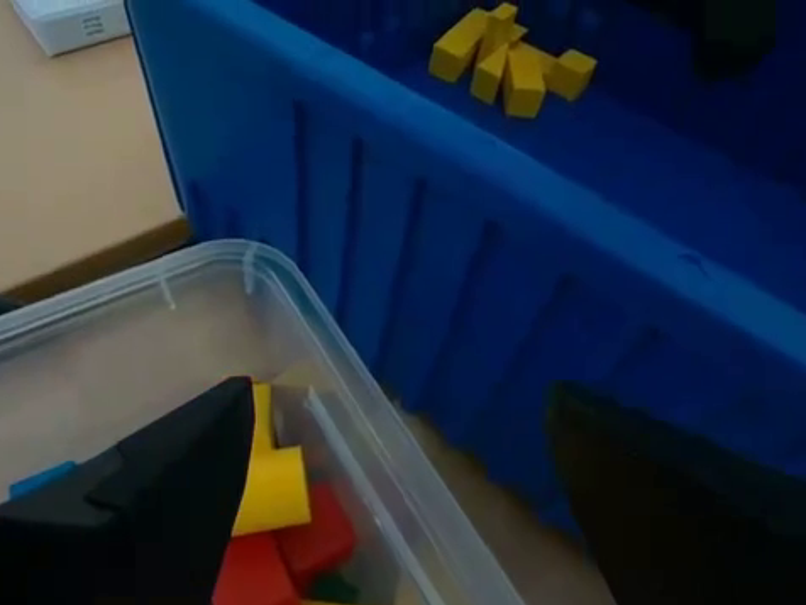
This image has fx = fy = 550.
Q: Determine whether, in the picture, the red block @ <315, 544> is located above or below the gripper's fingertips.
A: below
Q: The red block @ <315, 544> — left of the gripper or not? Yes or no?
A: yes
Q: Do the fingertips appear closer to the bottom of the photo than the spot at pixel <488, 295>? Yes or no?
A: yes
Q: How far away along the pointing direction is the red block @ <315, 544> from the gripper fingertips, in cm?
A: 8.4 centimetres
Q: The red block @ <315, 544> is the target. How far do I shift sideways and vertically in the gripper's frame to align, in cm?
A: 2.7 centimetres to the left, 11.5 centimetres down
